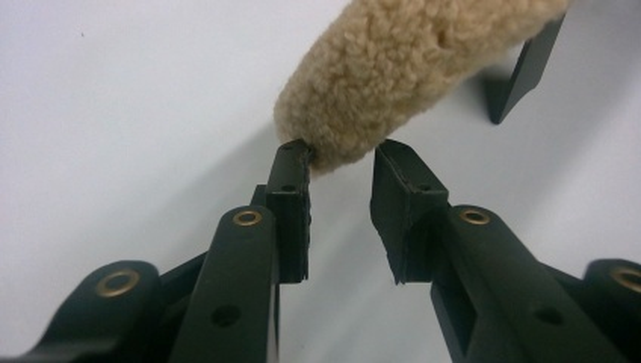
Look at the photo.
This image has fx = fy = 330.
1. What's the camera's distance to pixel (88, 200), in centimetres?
The depth of pixel (88, 200) is 14.2 cm.
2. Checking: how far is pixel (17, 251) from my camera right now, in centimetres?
The estimated depth of pixel (17, 251) from the camera is 13.0 cm.
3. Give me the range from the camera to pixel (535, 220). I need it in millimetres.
In camera coordinates, pixel (535, 220) has a depth of 171 mm.
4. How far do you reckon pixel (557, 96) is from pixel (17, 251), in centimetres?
The real-world distance between pixel (557, 96) and pixel (17, 251) is approximately 30.0 cm.
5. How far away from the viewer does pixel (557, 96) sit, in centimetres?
Pixel (557, 96) has a depth from the camera of 21.3 cm.
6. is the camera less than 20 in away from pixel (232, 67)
Yes
